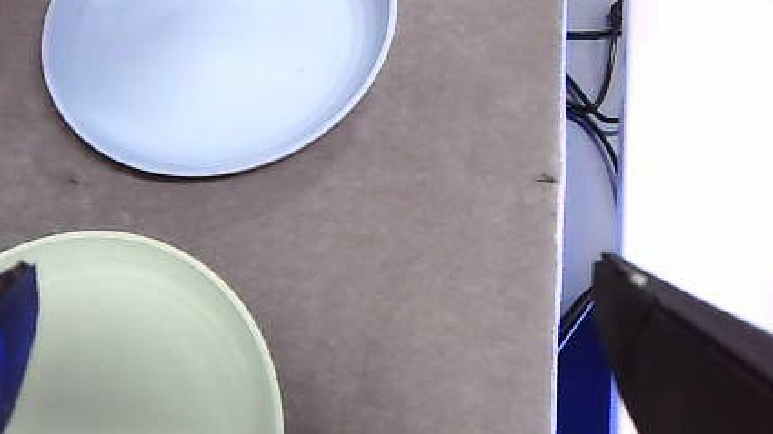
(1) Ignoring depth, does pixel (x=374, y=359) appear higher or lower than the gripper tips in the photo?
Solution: Pixel (x=374, y=359) is lower in the photo.
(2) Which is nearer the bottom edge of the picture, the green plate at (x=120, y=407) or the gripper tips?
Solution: The green plate at (x=120, y=407) is nearer the bottom of the picture than the gripper tips.
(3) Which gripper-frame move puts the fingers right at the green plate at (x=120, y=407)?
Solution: I'd say 0.09 meters to the left, 0.19 meters down and 0.20 meters forward.
